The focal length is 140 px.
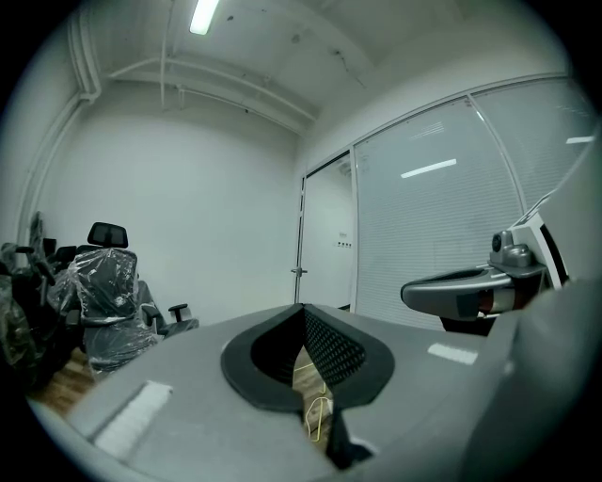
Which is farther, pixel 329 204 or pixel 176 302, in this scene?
pixel 329 204

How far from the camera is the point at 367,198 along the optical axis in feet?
3.71

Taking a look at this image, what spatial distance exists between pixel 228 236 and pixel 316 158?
1495 mm

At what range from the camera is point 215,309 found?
1.36m

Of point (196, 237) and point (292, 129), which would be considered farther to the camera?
point (292, 129)

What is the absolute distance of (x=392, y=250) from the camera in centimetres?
92.8

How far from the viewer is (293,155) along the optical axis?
220.2 cm

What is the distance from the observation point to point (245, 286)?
1.59 meters

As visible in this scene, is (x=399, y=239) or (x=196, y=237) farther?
(x=196, y=237)

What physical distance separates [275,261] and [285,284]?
0.36 m

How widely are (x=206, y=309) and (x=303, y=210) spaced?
65.76 inches

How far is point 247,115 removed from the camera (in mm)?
1753

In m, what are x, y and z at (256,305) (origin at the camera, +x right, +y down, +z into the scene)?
(-0.566, 0.833, 1.639)

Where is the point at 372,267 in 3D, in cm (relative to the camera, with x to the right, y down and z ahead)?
(55.6, 22.5, 102.7)

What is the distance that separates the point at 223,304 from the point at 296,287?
912mm

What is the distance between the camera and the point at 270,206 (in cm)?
188.6

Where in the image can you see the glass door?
(325, 248)

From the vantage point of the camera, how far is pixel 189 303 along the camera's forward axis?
1199mm
